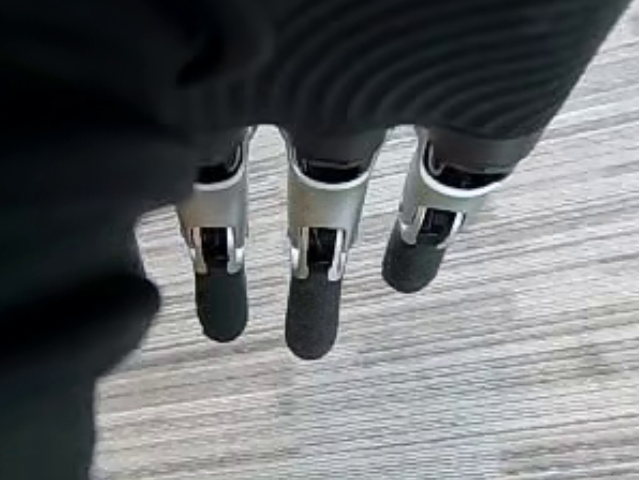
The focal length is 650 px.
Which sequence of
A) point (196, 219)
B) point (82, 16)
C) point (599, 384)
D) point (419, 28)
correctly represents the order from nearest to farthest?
1. point (82, 16)
2. point (419, 28)
3. point (196, 219)
4. point (599, 384)

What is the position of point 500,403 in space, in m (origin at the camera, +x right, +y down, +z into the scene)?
(0.151, 0.137, 0.541)

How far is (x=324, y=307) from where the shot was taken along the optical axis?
0.176 metres

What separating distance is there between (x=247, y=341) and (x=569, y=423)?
0.948ft

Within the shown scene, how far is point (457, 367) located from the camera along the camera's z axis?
561 millimetres

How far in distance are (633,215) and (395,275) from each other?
48.4 cm

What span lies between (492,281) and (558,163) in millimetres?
130

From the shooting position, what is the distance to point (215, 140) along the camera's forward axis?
0.069m

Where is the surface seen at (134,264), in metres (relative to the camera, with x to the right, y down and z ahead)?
(-0.018, 0.002, 0.062)

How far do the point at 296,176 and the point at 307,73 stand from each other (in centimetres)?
6.4

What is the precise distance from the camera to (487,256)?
0.606m

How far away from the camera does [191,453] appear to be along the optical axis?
0.570 m

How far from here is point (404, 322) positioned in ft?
1.937

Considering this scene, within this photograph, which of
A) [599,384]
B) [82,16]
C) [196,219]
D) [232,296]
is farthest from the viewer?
[599,384]

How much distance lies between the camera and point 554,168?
635 mm

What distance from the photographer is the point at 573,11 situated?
7.3 cm

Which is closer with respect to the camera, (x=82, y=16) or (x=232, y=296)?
(x=82, y=16)

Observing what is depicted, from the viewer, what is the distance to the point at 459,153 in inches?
4.61

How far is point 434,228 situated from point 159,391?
1.658 ft

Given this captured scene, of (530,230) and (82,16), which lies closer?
(82,16)

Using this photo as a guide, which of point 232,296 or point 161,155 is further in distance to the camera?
point 232,296

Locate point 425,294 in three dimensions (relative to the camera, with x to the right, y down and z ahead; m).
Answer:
(0.095, 0.051, 0.600)
